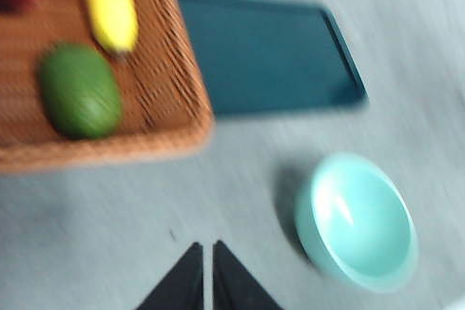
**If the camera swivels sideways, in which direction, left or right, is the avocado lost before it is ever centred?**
right

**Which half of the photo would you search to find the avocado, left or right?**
left

